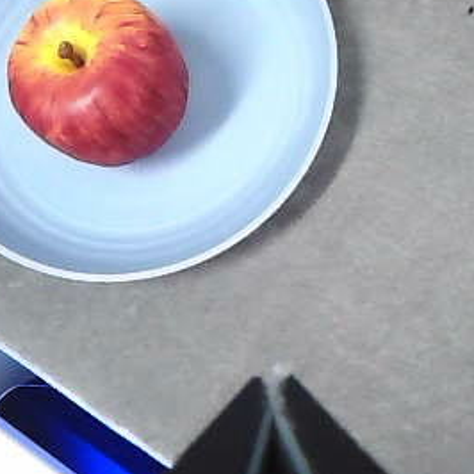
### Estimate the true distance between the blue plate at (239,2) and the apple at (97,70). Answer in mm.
~100 mm.

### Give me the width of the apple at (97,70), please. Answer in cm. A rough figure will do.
~7 cm.

